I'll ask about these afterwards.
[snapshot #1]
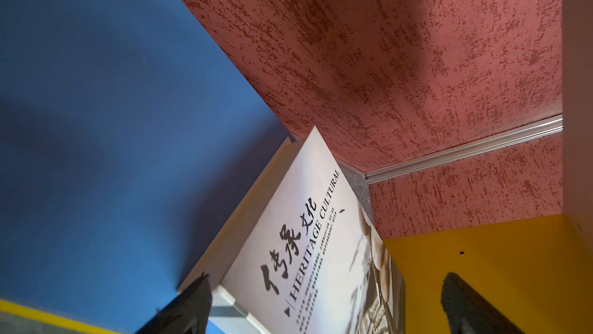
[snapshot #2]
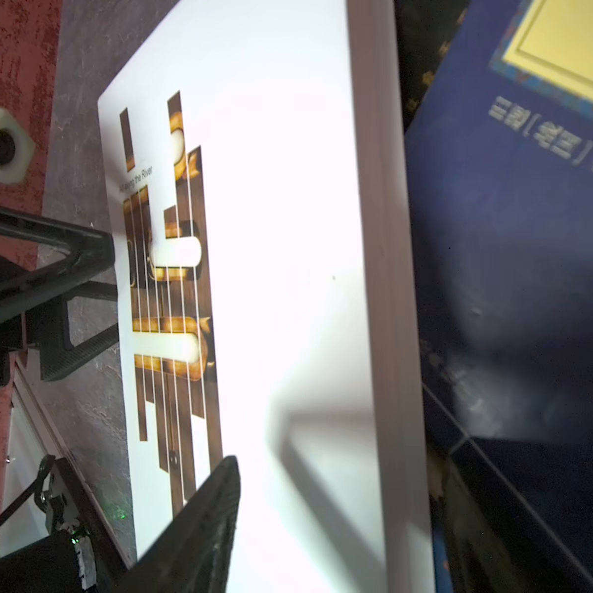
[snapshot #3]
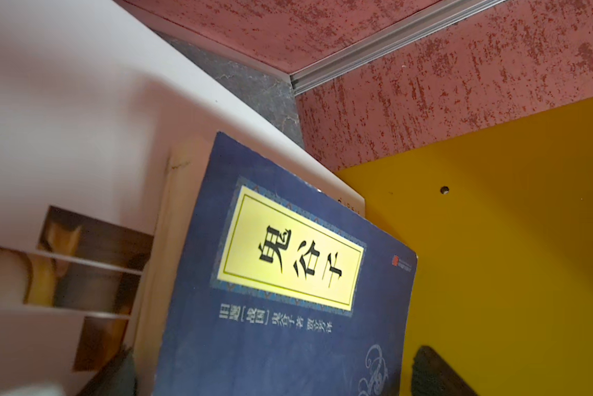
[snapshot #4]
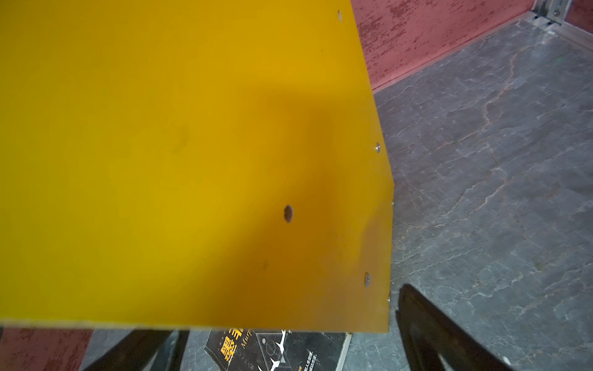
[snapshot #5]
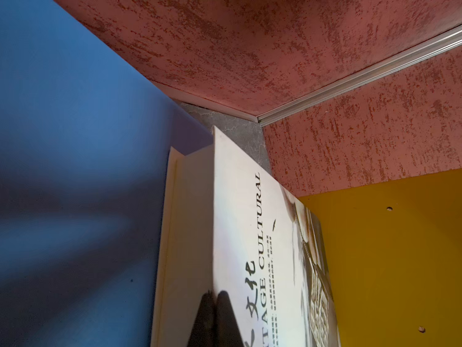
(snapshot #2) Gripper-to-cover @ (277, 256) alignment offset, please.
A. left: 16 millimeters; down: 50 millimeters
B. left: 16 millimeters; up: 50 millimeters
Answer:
B.
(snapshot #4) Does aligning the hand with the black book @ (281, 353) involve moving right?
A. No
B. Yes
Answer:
A.
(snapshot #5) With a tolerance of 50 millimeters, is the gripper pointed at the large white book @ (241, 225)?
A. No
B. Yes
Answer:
B.
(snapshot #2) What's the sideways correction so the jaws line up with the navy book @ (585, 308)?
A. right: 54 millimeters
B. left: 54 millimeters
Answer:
A.
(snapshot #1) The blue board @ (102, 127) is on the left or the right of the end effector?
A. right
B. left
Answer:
B.
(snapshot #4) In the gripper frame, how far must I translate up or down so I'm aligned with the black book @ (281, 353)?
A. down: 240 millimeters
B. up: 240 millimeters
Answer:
A.
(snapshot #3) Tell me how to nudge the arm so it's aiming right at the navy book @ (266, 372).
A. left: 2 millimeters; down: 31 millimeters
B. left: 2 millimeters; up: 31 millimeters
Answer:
A.
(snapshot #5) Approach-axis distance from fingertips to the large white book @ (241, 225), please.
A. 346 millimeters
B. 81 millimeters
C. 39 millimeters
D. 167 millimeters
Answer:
C.
